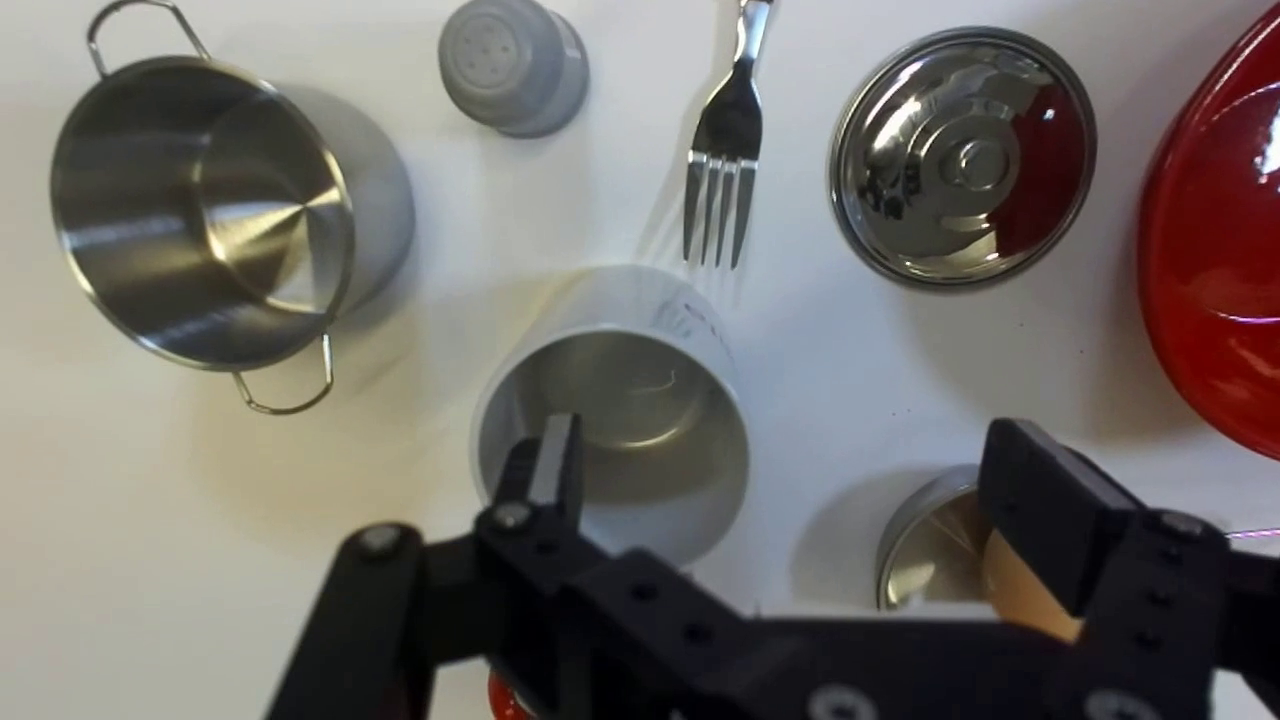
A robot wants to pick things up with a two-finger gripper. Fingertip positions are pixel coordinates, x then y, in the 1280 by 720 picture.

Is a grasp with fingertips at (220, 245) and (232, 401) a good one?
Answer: Yes

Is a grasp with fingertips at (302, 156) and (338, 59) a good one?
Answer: Yes

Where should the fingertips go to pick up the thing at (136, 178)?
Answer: [[289, 290], [306, 383]]

